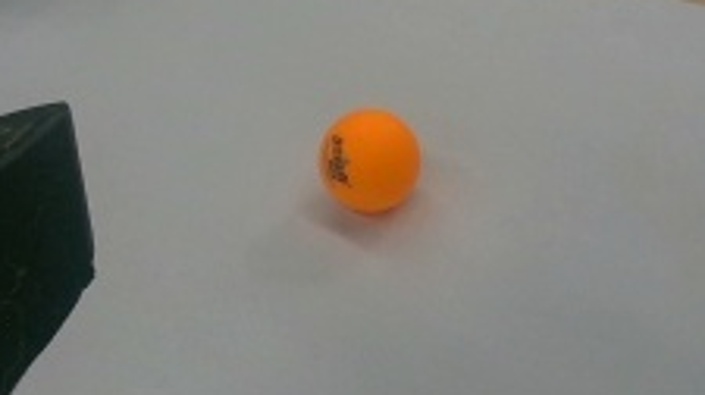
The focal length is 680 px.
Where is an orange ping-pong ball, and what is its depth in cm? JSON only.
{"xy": [368, 161], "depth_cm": 25.1}
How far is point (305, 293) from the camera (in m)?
0.245
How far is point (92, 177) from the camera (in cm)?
30.1
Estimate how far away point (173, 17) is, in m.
0.413
